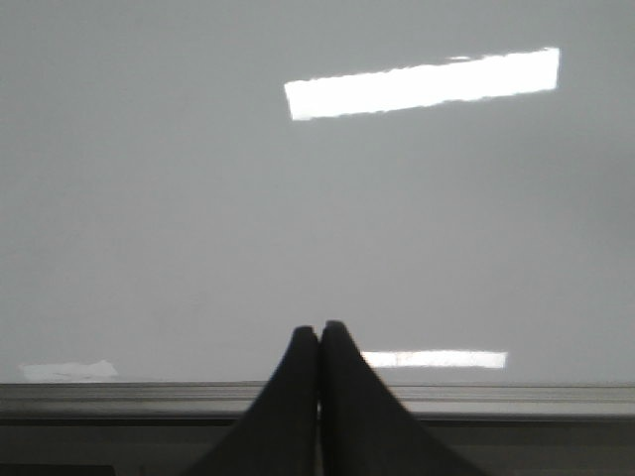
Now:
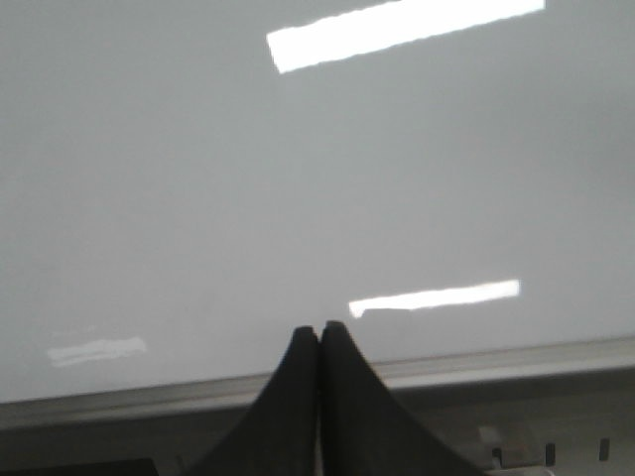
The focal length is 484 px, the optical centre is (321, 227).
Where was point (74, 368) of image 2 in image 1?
[49, 359]
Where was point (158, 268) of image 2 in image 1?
[153, 264]
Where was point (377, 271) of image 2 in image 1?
[377, 291]
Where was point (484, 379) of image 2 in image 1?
[479, 416]
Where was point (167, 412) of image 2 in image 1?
[139, 415]
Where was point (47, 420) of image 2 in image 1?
[11, 411]
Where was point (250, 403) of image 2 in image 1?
[229, 415]
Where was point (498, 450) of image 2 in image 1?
out of view
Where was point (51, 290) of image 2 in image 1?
[39, 275]
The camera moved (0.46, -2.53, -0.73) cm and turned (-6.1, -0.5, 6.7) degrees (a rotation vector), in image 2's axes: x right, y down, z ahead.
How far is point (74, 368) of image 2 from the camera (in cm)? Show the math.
In image 1: (49, 359)
Lens distortion: small
Corrected for the turn = (49, 359) rotated by (6.1, 0.5, -6.7) degrees = (75, 334)
Parallax in y = 334 - 368 = -34 px
Pixels from centre = 334 - 227 = 107 px
Depth = (focal length * move down - pixels from centre * move ahead) / parallax = (484 * (-2.53) - 107 * (-0.73)) / (-34) = (-1224.52 - (-78.11)) / (-34) = -1146.41 / (-34) = 33.7 cm
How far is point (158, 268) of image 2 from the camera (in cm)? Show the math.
In image 1: (153, 264)
Lens distortion: small
Corrected for the turn = (153, 264) rotated by (6.1, 0.5, -6.7) degrees = (161, 231)
Parallax in y = 231 - 268 = -37 px
Pixels from centre = 231 - 227 = 4 px
Depth = (focal length * move down - pixels from centre * move ahead) / parallax = (484 * (-2.53) - 4 * (-0.73)) / (-37) = (-1224.52 - (-2.92)) / (-37) = -1221.6 / (-37) = 33.0 cm
